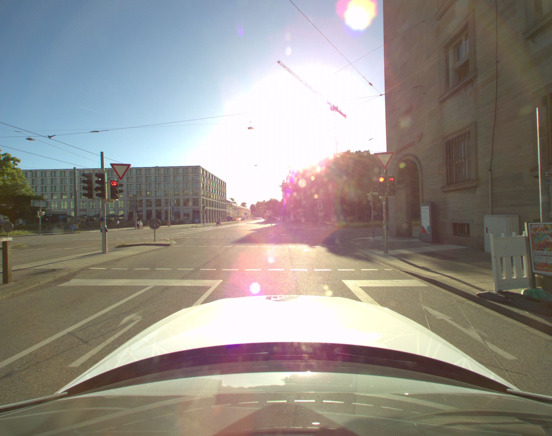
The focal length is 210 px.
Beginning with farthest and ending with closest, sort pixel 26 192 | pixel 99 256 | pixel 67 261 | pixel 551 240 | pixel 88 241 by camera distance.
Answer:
pixel 26 192 > pixel 88 241 > pixel 99 256 > pixel 67 261 > pixel 551 240

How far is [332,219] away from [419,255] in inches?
1564

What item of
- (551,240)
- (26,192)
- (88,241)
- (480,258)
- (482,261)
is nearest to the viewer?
(551,240)

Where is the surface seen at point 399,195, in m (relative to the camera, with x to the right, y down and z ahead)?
(7.86, -1.38, 13.55)

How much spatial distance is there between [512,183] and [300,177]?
132 feet

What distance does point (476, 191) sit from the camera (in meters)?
7.88

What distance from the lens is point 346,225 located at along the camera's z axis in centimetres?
2450

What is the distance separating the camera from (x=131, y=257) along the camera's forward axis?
26.8 feet

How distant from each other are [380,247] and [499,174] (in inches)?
190

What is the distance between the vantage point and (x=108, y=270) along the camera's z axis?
6.31 meters

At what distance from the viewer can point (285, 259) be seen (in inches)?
305

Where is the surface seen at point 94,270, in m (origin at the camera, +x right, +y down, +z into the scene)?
(-5.61, 1.60, 6.27)

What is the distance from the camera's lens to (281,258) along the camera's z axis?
8064 mm

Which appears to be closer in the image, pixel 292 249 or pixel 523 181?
pixel 523 181

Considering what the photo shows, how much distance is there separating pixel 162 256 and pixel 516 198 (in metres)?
12.7

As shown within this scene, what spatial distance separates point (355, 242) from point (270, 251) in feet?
18.3

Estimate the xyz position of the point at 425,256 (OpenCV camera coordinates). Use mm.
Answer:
(5174, 1392, 7341)

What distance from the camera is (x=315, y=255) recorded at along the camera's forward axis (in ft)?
28.7

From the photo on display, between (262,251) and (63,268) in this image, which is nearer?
(63,268)

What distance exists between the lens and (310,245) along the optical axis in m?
11.6

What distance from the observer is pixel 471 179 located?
805 centimetres

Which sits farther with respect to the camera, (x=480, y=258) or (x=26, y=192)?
(x=26, y=192)

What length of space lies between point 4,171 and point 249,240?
2213 inches
